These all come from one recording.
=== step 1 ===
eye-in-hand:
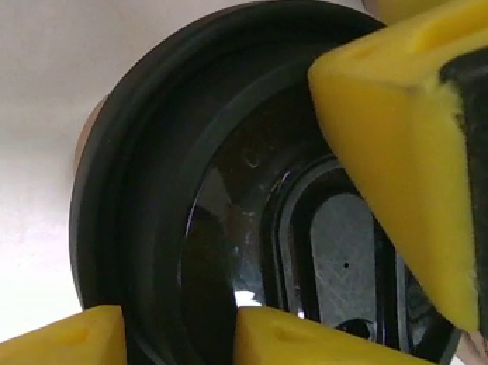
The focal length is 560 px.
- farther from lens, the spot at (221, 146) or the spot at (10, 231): The spot at (10, 231)
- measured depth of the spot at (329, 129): 8.8cm
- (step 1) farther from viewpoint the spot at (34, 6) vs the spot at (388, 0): The spot at (34, 6)
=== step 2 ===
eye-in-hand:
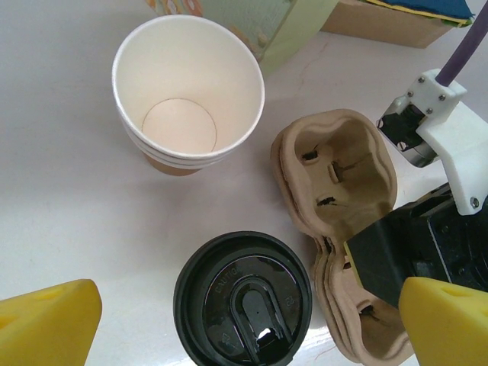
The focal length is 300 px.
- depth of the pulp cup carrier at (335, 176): 29.7cm
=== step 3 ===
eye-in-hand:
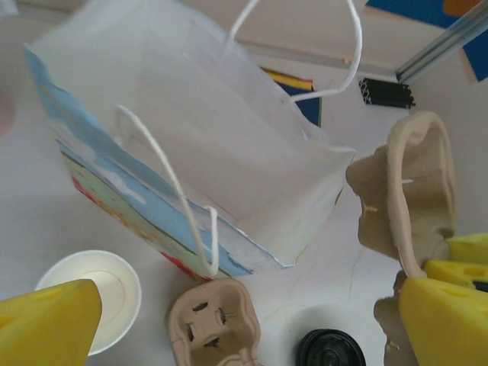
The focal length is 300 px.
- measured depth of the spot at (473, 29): 66.4cm
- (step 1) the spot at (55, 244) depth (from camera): 18.1cm
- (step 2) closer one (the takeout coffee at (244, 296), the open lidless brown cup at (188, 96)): The takeout coffee
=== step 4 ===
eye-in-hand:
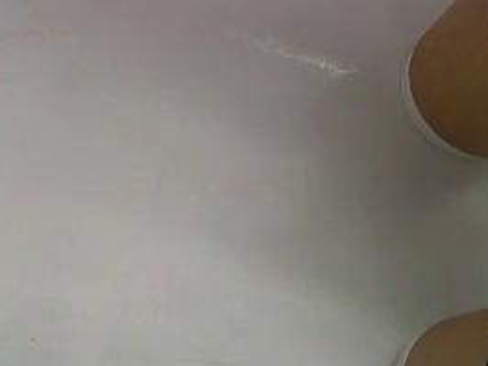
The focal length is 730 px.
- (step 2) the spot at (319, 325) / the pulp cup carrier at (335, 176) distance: 14.7cm
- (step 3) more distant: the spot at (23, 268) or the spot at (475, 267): The spot at (23, 268)
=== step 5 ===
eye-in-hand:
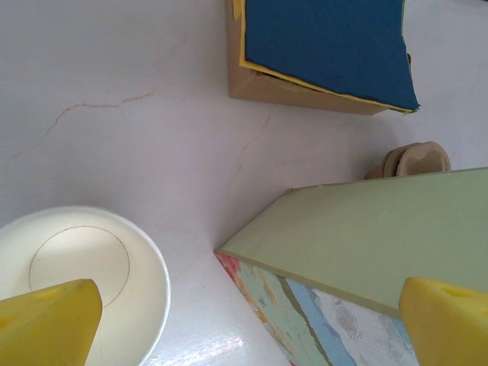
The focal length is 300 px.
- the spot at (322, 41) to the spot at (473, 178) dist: 19.1cm
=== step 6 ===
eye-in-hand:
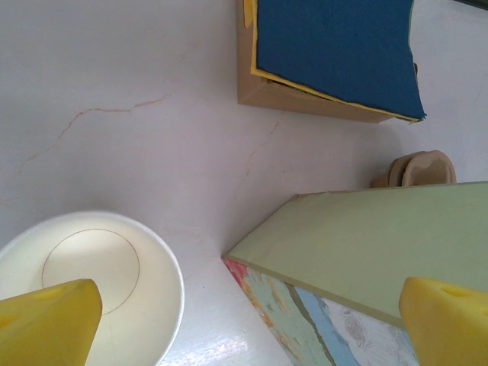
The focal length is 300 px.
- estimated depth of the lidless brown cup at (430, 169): 36.4cm
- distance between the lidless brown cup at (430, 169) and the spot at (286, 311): 27.3cm
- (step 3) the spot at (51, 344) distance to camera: 7.3cm
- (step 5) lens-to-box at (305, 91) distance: 28.4cm
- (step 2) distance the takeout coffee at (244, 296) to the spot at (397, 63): 36.7cm
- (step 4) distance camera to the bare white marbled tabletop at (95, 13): 31.2cm
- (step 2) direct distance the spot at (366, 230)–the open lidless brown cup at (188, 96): 17.5cm
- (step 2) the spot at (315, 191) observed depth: 28.9cm
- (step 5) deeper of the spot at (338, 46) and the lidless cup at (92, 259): The spot at (338, 46)
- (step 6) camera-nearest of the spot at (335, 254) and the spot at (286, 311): The spot at (335, 254)
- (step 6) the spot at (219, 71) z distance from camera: 30.3cm
